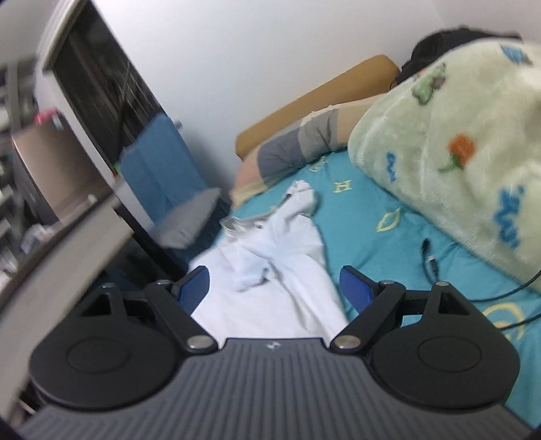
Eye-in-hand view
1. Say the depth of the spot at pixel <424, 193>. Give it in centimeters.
31.8 centimeters.
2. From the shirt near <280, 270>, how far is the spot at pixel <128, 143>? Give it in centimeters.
175.8 centimeters.
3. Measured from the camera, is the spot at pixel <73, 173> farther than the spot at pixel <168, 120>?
Yes.
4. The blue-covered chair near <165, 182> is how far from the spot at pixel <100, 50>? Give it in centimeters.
122.5 centimeters.
